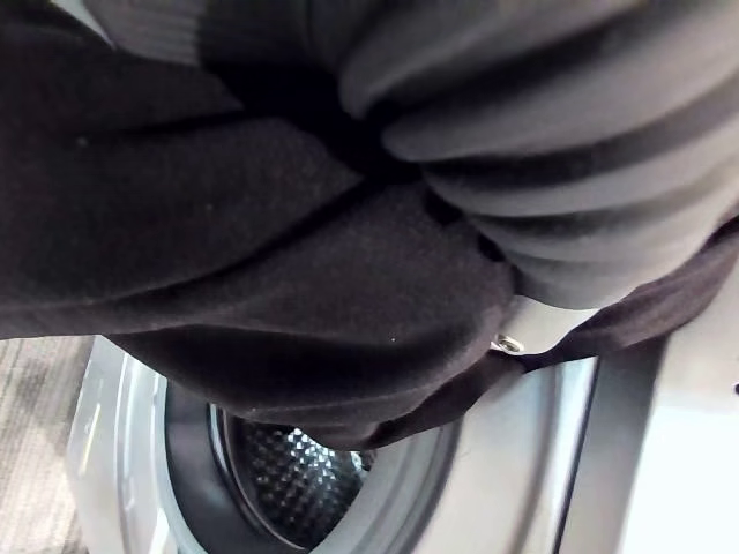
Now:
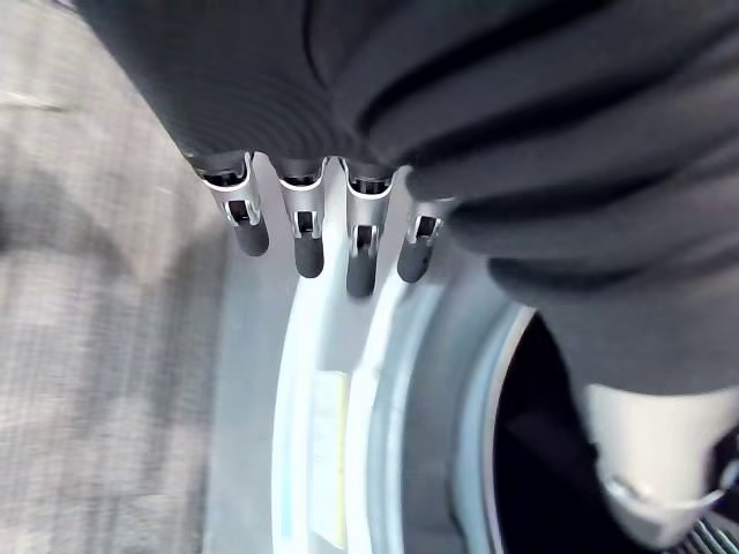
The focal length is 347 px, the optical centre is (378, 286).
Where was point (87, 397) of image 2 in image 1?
out of view
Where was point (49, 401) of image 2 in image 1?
out of view
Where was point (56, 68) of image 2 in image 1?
out of view
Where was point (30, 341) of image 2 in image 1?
out of view
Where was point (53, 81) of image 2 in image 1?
out of view
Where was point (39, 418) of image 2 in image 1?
out of view
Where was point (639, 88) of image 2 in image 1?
on the gripper
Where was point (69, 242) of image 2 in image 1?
out of view
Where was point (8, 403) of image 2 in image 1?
out of view
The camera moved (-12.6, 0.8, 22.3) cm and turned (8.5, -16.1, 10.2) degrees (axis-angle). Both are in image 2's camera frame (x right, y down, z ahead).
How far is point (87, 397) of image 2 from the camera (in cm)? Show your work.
In image 1: out of view, so can't triangulate
Estimated depth ≈ 33.6 cm
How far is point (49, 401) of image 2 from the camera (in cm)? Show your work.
In image 1: out of view, so can't triangulate
Estimated depth ≈ 32.1 cm
